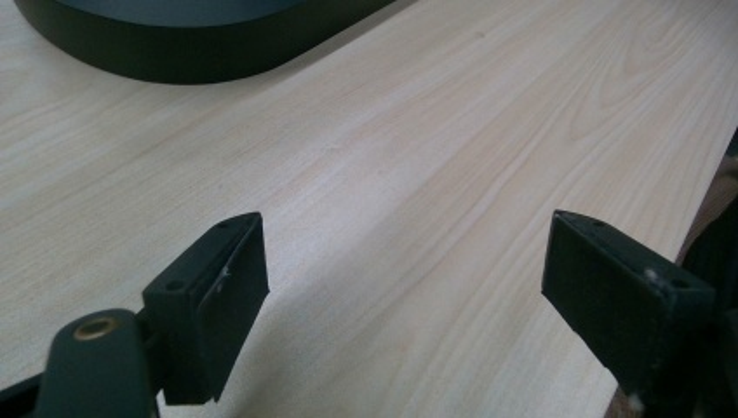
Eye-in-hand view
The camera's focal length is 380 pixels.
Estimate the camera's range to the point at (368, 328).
0.131 meters
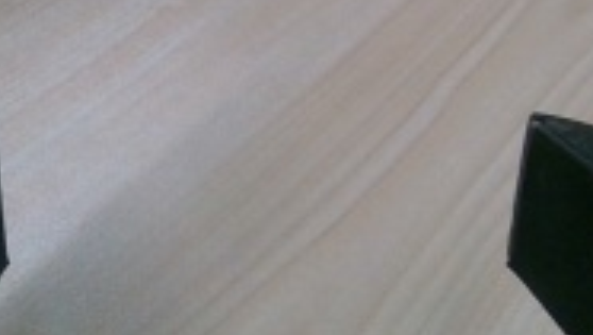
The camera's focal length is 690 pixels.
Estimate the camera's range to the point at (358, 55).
0.181 meters
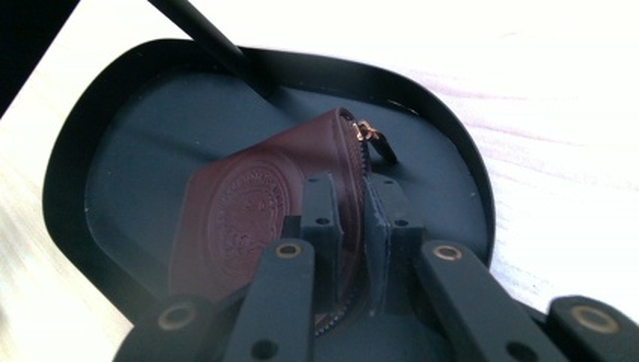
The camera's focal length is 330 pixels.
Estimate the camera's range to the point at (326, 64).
0.160 meters
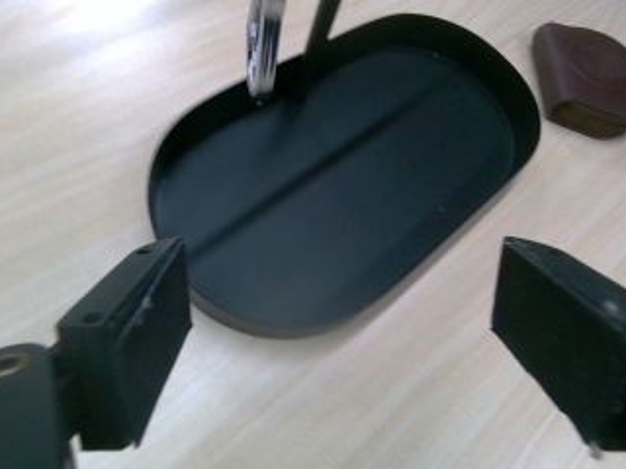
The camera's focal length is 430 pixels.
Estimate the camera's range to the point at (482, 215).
0.296 meters
